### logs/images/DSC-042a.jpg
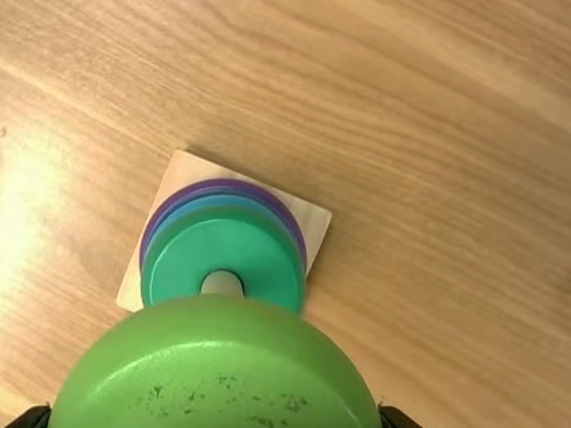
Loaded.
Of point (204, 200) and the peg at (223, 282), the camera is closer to the peg at (223, 282).
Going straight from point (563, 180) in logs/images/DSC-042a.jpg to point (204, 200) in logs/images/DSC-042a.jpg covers 0.20 m.
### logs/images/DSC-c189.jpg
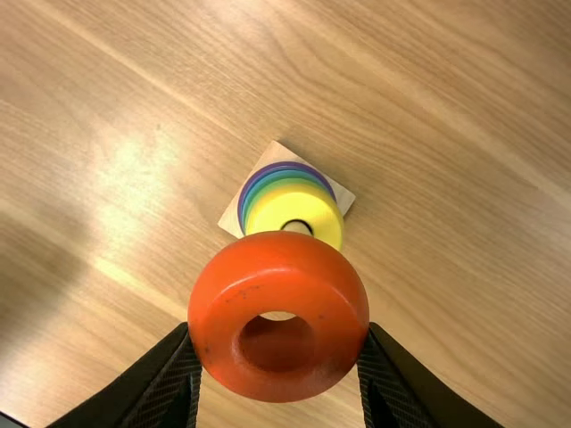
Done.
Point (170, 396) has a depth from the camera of 0.07 m.
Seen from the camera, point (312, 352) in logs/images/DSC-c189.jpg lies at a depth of 0.08 m.
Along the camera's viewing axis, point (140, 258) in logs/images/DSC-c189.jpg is 0.31 m out.
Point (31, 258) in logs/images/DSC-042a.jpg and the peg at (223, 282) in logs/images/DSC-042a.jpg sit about 0.15 m from each other.
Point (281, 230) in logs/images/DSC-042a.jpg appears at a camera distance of 0.20 m.
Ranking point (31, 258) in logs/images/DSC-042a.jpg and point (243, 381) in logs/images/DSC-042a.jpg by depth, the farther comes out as point (31, 258) in logs/images/DSC-042a.jpg.
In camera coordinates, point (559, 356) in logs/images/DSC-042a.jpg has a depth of 0.31 m.
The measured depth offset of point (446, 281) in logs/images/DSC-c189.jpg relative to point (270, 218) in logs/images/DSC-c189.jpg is 0.13 m.
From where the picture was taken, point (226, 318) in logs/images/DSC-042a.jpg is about 0.08 m away.
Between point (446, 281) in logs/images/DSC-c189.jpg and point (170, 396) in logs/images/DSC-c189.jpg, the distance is 0.30 m.
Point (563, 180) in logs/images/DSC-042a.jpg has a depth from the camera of 0.30 m.
